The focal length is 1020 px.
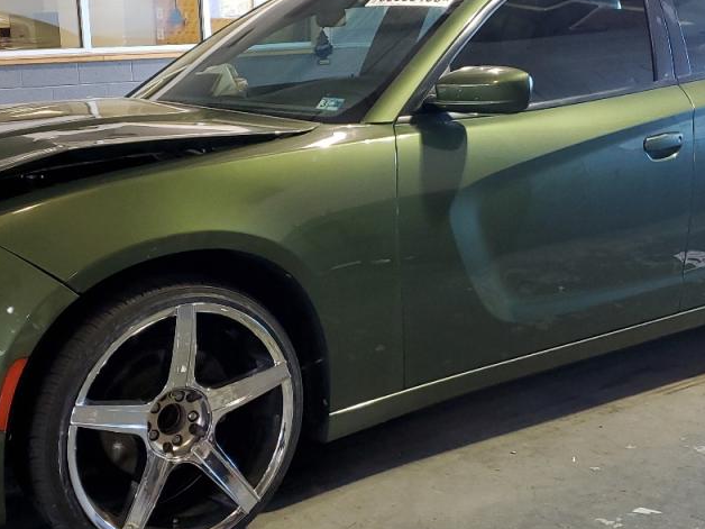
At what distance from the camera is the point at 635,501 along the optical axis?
106 inches

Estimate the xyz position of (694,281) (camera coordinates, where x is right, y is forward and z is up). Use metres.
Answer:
(1.08, 3.24, -0.05)

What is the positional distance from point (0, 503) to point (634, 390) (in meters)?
2.17

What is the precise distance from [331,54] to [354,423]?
1065 millimetres

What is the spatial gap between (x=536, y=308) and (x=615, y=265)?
0.31 meters

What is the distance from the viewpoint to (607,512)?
2.64m

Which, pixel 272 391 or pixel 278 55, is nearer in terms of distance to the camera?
pixel 272 391

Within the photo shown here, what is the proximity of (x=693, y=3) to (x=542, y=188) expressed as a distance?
3.26ft

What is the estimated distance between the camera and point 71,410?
7.16ft

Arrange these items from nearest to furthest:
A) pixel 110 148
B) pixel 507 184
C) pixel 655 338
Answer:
1. pixel 110 148
2. pixel 507 184
3. pixel 655 338

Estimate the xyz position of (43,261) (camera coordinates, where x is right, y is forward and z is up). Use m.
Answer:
(-0.64, 2.11, 0.01)

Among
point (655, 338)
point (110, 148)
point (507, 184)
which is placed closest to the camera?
point (110, 148)

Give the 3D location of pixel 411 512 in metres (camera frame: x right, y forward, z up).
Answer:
(0.15, 2.65, -0.64)

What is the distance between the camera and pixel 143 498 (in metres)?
2.31

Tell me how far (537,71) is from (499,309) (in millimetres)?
691

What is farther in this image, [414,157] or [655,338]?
[655,338]

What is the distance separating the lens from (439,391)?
109 inches

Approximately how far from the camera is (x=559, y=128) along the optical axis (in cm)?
284

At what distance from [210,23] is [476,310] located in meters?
6.73

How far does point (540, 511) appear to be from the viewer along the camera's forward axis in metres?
2.65

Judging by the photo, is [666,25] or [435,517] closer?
[435,517]

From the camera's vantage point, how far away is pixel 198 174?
7.64 feet

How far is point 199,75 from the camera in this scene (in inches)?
129
